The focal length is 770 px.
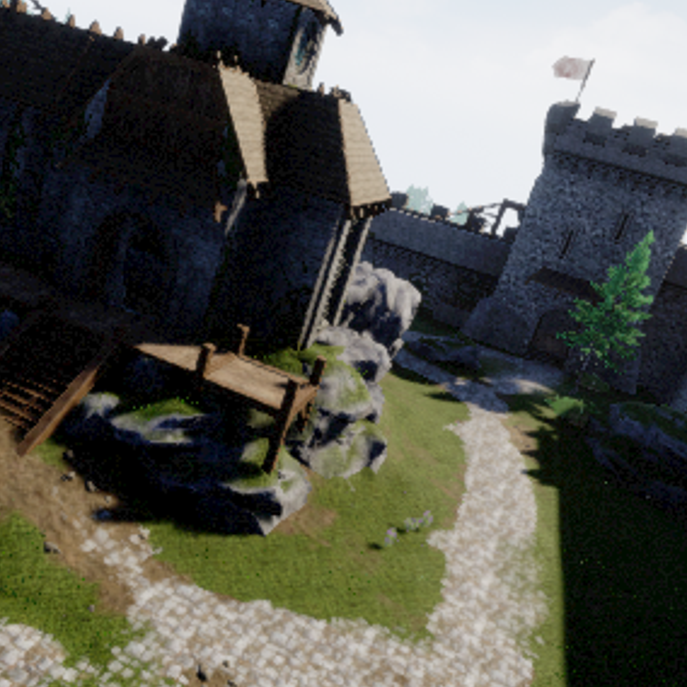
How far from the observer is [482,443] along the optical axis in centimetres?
3851

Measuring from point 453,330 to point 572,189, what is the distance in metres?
12.6

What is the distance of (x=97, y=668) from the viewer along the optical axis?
16.6m

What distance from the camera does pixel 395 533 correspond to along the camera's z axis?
26.1m

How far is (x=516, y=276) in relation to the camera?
192 ft

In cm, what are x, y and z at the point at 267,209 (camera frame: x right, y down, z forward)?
(-289, -490, 2834)

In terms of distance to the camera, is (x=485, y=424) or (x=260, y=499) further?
(x=485, y=424)

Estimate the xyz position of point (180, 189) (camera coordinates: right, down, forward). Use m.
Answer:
(-5.45, -5.06, 25.11)

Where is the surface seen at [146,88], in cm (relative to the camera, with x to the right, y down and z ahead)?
(-666, -854, 2538)

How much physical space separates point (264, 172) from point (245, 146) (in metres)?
1.50

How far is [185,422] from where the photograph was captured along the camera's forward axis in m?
22.9

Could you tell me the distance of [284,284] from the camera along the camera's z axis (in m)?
28.8

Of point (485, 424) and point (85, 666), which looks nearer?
point (85, 666)

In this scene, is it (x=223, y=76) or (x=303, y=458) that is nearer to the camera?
(x=223, y=76)

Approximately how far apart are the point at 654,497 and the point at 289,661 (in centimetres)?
2521

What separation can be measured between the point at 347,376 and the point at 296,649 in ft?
37.1

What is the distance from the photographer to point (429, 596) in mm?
24164

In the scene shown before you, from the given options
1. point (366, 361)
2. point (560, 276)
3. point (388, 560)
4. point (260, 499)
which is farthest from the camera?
point (560, 276)

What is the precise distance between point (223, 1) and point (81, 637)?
71.0 ft

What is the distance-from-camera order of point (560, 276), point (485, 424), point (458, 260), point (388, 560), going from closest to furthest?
point (388, 560)
point (485, 424)
point (560, 276)
point (458, 260)

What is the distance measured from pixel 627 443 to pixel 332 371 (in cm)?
2033

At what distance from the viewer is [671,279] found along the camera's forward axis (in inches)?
2312

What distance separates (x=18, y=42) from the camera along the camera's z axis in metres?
30.1
